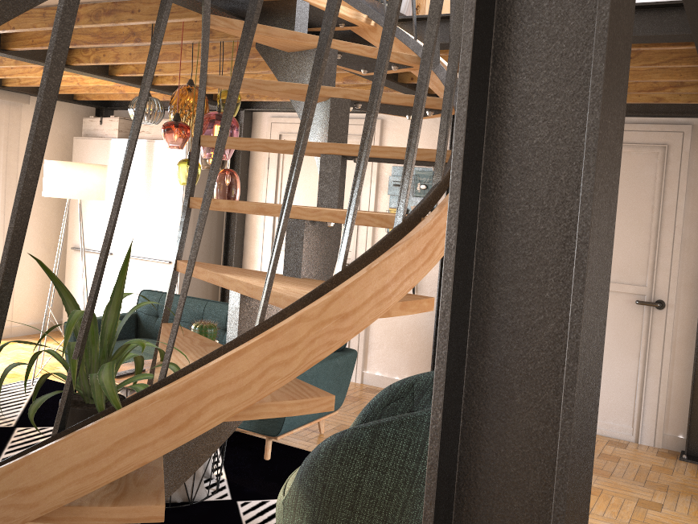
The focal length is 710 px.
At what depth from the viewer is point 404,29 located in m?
3.44

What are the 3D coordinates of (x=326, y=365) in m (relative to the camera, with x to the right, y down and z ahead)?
(-0.14, 0.64, 4.47)

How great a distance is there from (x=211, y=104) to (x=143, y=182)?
3.34ft

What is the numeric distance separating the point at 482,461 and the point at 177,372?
1.06 meters

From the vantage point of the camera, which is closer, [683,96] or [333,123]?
[333,123]

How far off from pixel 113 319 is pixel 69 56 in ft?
12.3

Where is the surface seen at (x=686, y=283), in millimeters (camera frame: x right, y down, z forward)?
(2381, 154, 4969)

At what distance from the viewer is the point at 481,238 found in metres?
0.74

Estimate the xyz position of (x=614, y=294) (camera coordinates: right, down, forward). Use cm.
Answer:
(196, 24, 520)

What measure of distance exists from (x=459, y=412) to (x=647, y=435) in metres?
4.94

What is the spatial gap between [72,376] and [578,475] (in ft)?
4.04

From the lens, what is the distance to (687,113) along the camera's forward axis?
4.78 metres

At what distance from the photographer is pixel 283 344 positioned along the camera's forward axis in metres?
1.69

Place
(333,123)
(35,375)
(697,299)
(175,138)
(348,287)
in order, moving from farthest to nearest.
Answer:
(35,375) → (697,299) → (175,138) → (333,123) → (348,287)

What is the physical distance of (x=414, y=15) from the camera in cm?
313

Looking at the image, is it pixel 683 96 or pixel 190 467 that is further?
pixel 683 96

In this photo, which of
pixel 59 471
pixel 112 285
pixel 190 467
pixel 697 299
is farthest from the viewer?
pixel 112 285

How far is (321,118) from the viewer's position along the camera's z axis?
9.28ft

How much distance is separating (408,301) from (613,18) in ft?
4.53

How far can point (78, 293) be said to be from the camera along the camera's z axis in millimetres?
7199

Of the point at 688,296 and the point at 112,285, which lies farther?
the point at 112,285

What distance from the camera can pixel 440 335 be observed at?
2.31 feet

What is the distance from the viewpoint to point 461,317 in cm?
72
